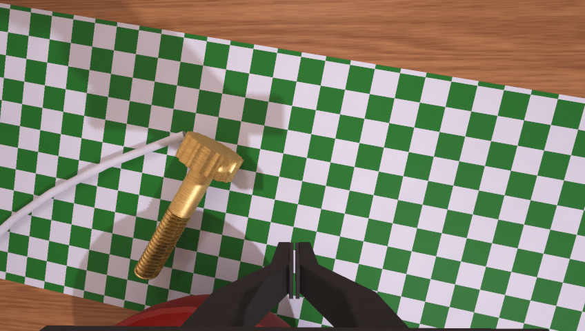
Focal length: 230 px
Query: 7cm forward along the gripper axis — would that still leave it short of point (150, 84)?
Result: Nope.
Query: left/right distance from the fingertips to the bolt
Report lengths in cm.
Result: 6.6cm to the left.
Query: Tell me how far the end effector's fingertips are from point (78, 47). Report lengths in cm.
Result: 21.4cm.
Query: What is the lateral distance, with direction, from the gripper tips to point (143, 265)? Report lengths in cm.
Result: 9.8cm to the left.
